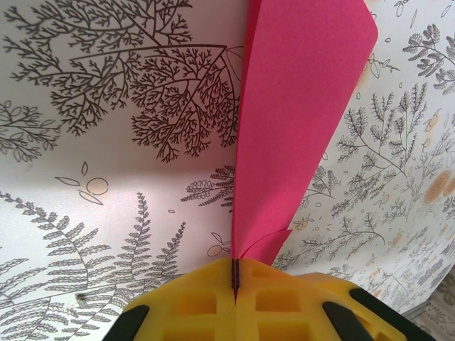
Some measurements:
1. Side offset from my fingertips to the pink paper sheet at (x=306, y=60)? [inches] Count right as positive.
+1.2
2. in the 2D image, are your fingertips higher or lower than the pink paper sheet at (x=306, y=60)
lower
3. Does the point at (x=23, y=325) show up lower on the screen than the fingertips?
yes
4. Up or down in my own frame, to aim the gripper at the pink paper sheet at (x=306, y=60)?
up
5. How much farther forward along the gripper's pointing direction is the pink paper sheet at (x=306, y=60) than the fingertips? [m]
0.055
